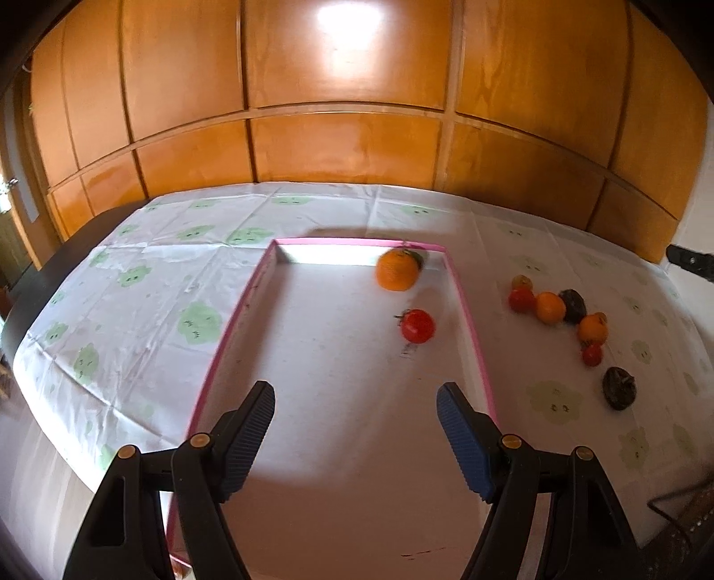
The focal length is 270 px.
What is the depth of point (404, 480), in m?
0.15
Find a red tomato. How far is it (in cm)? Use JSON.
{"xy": [417, 325], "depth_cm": 21.0}
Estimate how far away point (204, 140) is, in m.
0.45
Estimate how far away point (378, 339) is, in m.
0.23
